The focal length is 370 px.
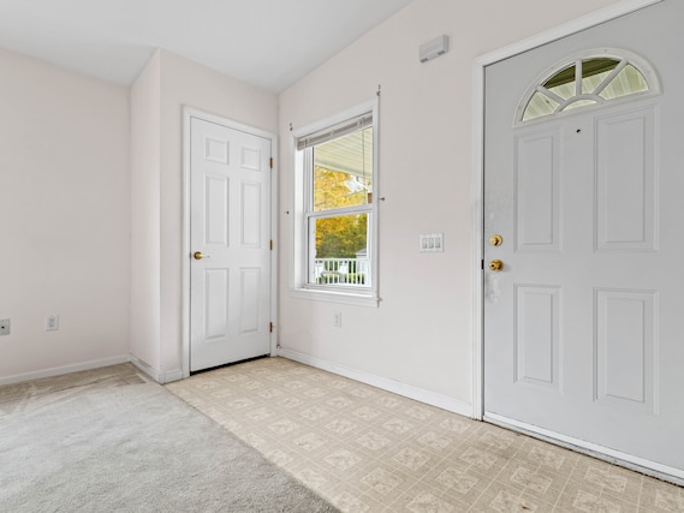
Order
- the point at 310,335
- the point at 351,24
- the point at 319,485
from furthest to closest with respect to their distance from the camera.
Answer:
the point at 310,335 > the point at 351,24 > the point at 319,485

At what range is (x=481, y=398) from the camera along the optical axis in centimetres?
224

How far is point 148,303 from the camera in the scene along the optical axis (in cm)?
318

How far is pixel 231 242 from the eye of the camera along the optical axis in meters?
3.37

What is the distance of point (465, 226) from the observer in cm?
231

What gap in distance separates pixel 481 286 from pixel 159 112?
276 cm

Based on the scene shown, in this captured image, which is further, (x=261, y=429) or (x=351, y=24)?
(x=351, y=24)

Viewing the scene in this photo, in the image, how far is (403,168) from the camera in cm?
266

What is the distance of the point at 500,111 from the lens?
217 centimetres

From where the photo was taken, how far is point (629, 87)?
1.78m

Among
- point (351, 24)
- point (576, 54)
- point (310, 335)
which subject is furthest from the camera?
point (310, 335)

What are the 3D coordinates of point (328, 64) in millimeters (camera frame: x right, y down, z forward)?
(-115, -1677, 3236)

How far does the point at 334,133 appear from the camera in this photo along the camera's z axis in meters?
3.28

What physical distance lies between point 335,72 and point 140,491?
10.3 feet

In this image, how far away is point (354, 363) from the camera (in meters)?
3.01

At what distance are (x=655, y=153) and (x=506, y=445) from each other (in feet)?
5.22

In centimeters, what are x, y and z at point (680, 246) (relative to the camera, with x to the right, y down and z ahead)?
(149, -4, 164)

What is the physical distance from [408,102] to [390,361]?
1871mm

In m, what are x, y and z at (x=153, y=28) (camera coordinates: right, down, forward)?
(-1.38, -1.67, 2.70)

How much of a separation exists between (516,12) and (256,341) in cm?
320

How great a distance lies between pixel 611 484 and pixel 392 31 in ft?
9.79

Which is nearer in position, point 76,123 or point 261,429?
point 261,429

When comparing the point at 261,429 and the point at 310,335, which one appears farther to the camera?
the point at 310,335
